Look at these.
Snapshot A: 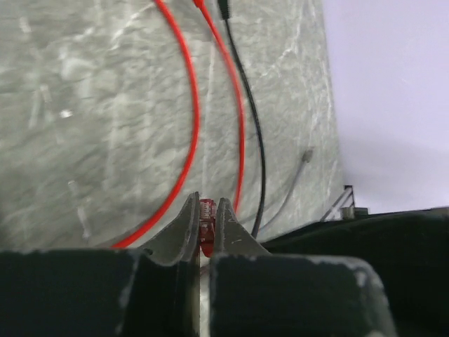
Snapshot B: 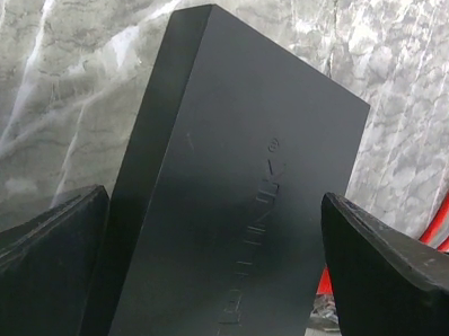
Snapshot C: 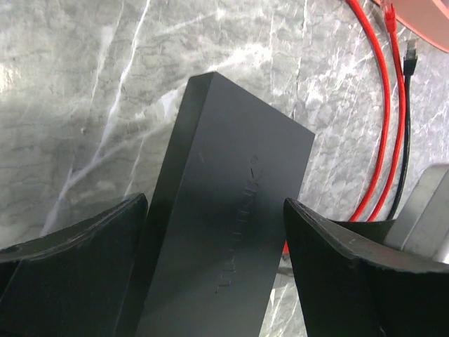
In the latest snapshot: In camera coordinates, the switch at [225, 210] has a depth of 0.150 metres.
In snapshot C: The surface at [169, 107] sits 0.155 metres from the camera.
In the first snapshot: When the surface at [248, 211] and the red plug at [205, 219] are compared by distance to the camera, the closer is the red plug at [205, 219].
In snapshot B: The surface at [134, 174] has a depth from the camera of 0.146 metres.
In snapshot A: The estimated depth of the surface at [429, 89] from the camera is 0.557 metres.
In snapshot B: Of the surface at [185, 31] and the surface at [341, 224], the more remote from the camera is the surface at [185, 31].
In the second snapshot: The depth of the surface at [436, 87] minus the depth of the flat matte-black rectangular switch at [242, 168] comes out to 0.133 metres.
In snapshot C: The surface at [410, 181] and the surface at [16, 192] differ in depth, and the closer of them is the surface at [16, 192].
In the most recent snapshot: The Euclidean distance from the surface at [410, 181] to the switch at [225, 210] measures 0.389 metres.
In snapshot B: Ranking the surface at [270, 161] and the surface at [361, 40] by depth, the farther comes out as the surface at [361, 40].
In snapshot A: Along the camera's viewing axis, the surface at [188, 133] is 0.274 metres out.
